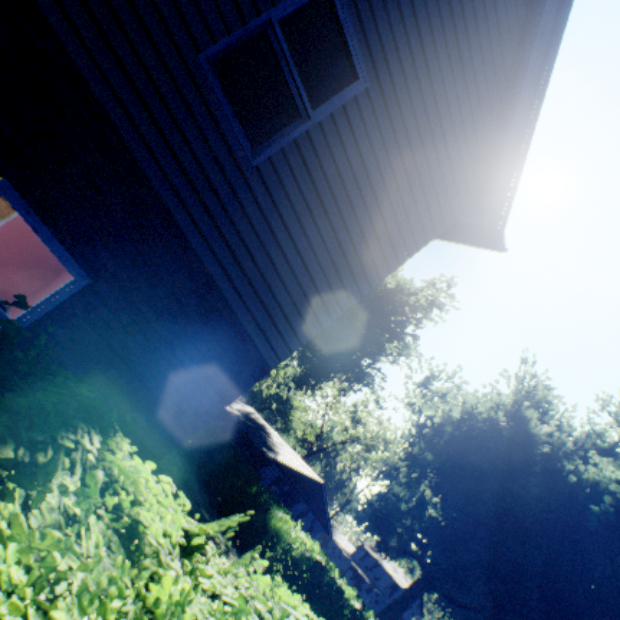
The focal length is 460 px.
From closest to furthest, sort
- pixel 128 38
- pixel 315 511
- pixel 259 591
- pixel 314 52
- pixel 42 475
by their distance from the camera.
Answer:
pixel 42 475 → pixel 259 591 → pixel 128 38 → pixel 314 52 → pixel 315 511

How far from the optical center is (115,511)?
7.22 ft

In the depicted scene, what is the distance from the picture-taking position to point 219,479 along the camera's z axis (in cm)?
2195

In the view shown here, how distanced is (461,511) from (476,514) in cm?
90

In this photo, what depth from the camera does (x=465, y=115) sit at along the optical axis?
6.03 metres

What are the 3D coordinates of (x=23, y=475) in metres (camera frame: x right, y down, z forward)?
(-0.76, 0.44, 1.13)

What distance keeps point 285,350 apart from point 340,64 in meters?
6.18

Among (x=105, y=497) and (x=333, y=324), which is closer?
(x=105, y=497)

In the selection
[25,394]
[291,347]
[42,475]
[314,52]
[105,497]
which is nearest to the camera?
[42,475]

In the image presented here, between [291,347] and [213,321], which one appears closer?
[213,321]

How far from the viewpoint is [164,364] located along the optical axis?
4757 millimetres

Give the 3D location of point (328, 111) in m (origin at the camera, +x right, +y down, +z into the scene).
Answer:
(0.17, -2.01, 5.00)

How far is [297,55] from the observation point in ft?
34.1

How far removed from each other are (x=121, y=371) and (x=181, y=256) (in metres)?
1.32

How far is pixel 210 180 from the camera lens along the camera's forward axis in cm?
453

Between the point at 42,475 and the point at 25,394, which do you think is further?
the point at 25,394

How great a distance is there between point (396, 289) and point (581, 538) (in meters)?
21.3

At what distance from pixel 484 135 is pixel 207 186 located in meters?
3.77

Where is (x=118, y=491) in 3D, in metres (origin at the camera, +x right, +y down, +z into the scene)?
(-1.02, 0.97, 2.30)

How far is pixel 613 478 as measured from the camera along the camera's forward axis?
27.3 m

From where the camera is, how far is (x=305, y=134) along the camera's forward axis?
4.95 metres

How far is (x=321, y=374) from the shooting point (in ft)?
151

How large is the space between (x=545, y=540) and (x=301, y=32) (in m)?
26.9
